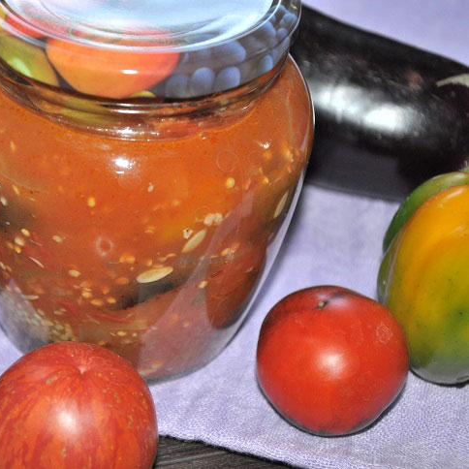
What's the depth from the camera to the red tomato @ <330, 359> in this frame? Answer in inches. 14.5in
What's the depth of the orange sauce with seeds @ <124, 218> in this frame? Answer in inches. 13.8in
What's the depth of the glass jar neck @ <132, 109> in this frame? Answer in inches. 13.5in
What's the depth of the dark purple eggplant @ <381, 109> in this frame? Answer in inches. 18.3in
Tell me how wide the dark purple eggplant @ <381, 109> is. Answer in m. 0.060m
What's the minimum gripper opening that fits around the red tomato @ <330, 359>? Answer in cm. 4.1cm
